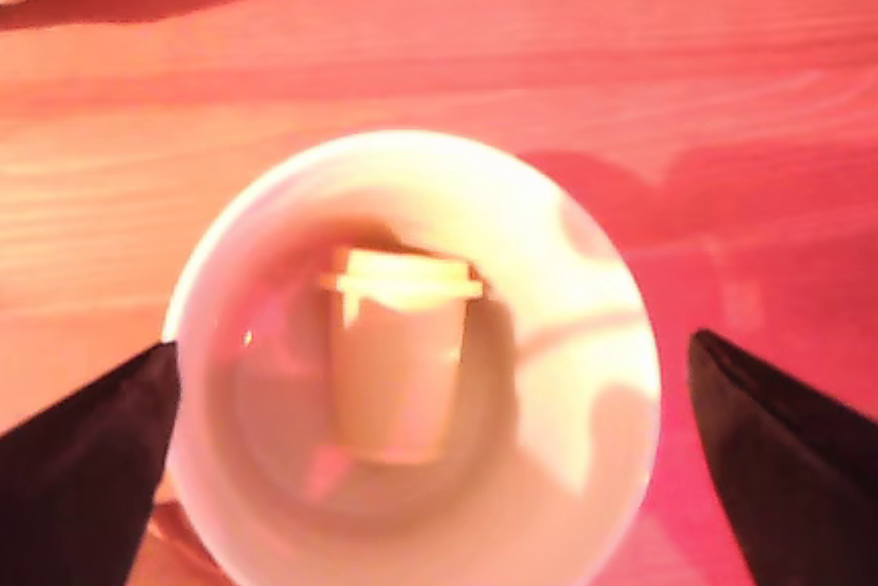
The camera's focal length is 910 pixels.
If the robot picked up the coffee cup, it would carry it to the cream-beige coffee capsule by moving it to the left in the frame.
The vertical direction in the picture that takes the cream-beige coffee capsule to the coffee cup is up.
